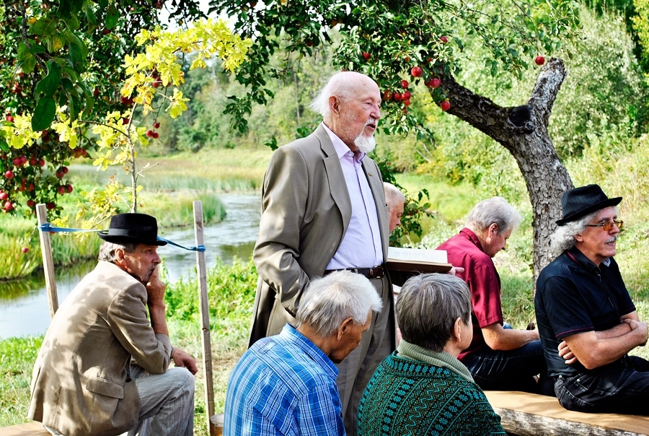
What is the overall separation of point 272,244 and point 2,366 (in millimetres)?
4165

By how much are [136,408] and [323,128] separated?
137cm

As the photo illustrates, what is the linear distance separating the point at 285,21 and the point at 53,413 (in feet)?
9.07

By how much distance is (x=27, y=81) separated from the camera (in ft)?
15.0

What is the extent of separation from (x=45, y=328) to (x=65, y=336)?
6.83 meters

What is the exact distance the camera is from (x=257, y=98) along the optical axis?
5.33m

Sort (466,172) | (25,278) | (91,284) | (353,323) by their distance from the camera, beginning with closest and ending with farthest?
(353,323) < (91,284) < (25,278) < (466,172)

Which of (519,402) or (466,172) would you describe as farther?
(466,172)

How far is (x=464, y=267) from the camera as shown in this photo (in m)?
3.08

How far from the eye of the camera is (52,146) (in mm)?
5004

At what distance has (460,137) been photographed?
16016 mm

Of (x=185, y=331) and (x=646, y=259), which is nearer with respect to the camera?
(x=185, y=331)

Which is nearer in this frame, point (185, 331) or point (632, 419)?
point (632, 419)

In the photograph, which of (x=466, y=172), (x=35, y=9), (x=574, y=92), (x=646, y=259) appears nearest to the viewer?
(x=35, y=9)

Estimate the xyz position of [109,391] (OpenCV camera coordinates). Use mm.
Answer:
(-831, 671, 2588)

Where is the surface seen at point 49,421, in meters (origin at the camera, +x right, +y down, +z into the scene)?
(-1.08, 0.79, 2.61)

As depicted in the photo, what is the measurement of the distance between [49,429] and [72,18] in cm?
159

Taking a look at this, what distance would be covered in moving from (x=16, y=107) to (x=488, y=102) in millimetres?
3504

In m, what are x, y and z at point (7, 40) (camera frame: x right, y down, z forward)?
(-2.09, -1.17, 4.41)

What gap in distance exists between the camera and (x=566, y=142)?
13.7 meters

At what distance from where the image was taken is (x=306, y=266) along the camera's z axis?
103 inches

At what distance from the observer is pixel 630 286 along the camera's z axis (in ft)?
22.8

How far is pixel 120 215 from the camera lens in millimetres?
2791
